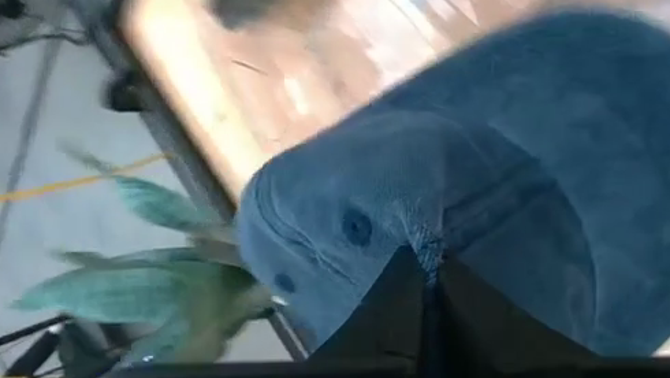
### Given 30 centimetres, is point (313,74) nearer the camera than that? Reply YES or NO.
NO

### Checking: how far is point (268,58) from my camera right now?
44.9 centimetres

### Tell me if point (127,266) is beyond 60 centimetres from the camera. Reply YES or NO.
NO

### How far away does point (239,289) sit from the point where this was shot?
30.0 centimetres

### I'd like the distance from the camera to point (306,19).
41.0 centimetres

